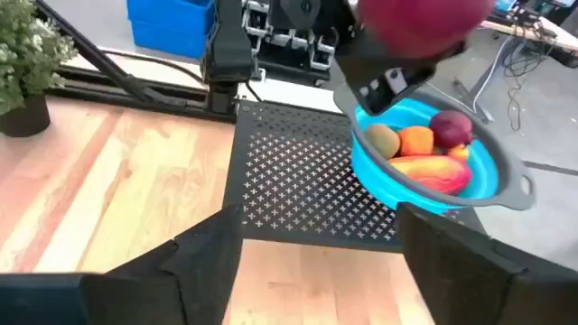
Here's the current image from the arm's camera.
Identify the dark red ball and give its position relative to the camera as x, y, z in cm, using the axes x right, y up, z forward. [19.5, 4.2, 34.7]
